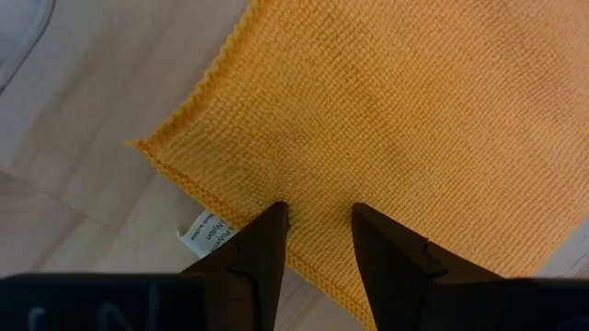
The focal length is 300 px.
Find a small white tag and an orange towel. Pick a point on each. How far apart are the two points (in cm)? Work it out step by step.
Small white tag: at (209, 233), depth ≈ 9.8 cm
Orange towel: at (401, 106), depth ≈ 10.4 cm
Difference across the image ≈ 7.8 cm
Depth difference = 10.4 - 9.8 = 0.6 cm
Distance = √(difference across the image² + depth difference²) = √(7.8² + 0.6²) = 7.8 cm
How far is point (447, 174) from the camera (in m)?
0.12
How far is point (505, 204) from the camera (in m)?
0.12
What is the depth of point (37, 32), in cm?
7.7
